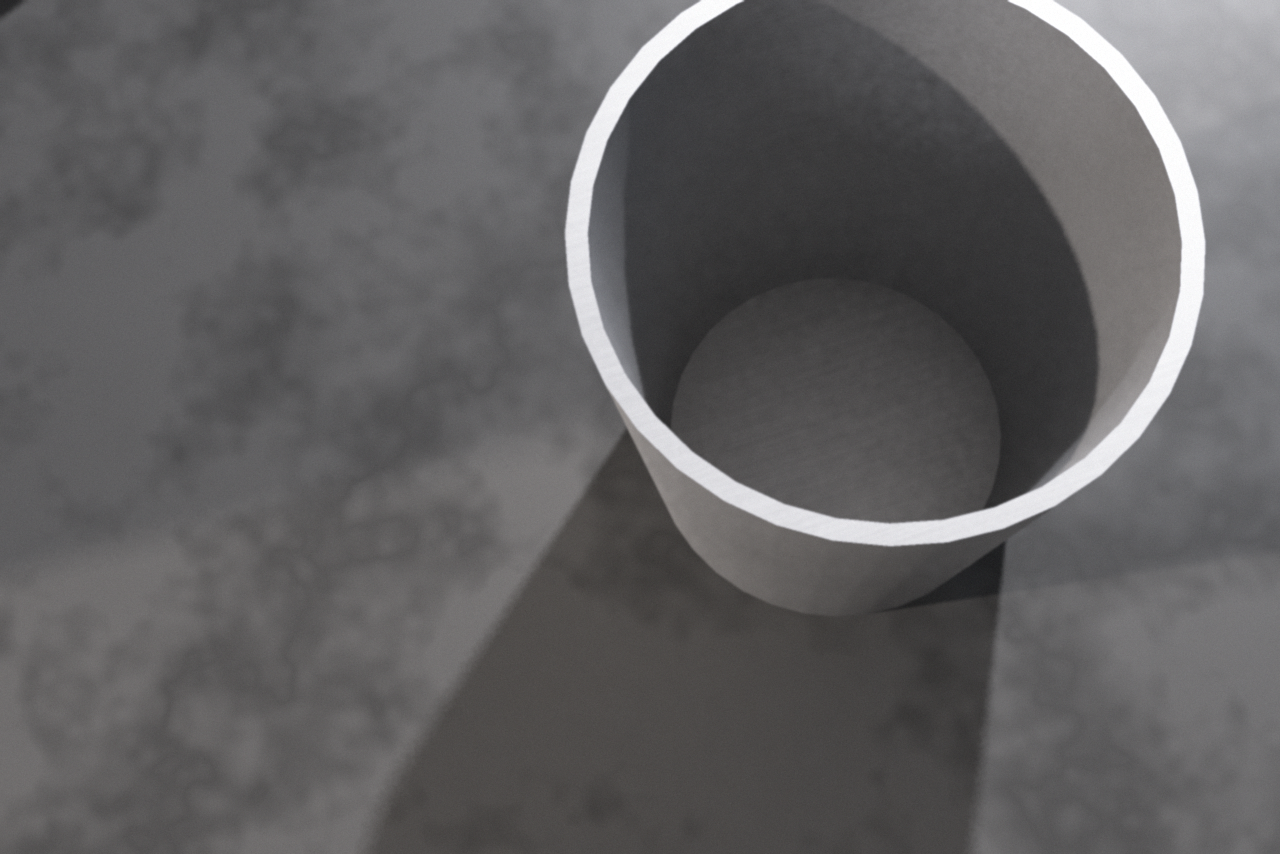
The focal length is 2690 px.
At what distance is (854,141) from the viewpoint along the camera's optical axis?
41.5 centimetres

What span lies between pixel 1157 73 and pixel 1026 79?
0.090m

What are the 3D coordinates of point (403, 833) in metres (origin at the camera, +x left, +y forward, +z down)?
(0.038, 0.426, 0.064)

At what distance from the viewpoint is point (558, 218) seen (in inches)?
18.09

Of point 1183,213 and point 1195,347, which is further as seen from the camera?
point 1195,347

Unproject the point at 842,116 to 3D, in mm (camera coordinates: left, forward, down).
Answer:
(-31, 408, -47)

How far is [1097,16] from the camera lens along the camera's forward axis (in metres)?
0.472

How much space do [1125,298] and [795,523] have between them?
6.8cm

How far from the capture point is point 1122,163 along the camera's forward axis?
0.379 meters

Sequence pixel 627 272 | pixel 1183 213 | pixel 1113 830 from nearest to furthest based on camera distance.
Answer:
pixel 1183 213, pixel 627 272, pixel 1113 830

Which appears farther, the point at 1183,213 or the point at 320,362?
the point at 320,362

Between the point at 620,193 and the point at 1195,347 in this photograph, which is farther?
the point at 1195,347

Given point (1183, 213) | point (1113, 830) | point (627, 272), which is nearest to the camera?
point (1183, 213)

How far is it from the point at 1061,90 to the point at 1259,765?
12.0 centimetres

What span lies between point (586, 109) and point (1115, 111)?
11.9 centimetres

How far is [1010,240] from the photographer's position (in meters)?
0.418

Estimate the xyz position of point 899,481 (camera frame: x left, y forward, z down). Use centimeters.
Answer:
(-4.3, 44.1, 0.9)

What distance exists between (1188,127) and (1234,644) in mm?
92

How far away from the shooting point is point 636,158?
1.253 feet

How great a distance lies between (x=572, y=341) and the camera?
1.484ft

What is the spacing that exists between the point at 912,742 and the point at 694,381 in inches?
2.73

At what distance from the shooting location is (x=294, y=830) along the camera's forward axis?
1.398 feet

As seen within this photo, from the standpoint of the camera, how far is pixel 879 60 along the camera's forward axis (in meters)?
0.395
